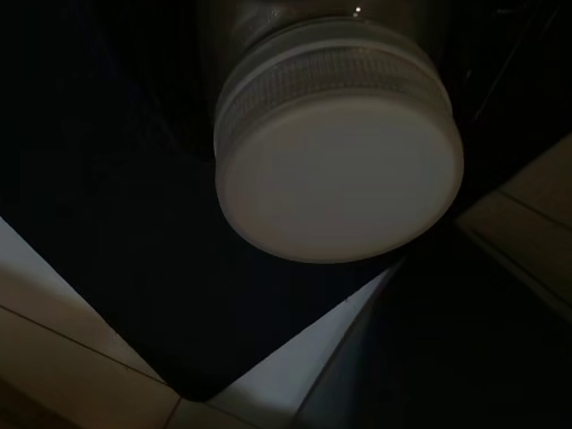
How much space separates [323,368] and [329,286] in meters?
0.153

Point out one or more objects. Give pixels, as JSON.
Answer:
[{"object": "white lid", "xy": [341, 165]}]

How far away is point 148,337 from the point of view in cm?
76.5

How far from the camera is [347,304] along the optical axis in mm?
741

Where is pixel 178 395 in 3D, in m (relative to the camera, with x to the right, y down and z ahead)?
(-0.194, 0.326, 0.794)

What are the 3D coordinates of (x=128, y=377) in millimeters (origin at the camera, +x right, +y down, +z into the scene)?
(-282, 293, 789)

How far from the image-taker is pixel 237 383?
30.94 inches

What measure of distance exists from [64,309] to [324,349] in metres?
0.453

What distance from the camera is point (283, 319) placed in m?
0.749

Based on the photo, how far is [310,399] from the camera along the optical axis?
30.04 inches

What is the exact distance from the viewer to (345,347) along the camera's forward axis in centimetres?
75.0

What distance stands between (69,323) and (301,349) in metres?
0.408

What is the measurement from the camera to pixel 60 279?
743mm

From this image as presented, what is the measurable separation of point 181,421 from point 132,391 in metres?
0.106

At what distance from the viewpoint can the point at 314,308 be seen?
74.2 centimetres
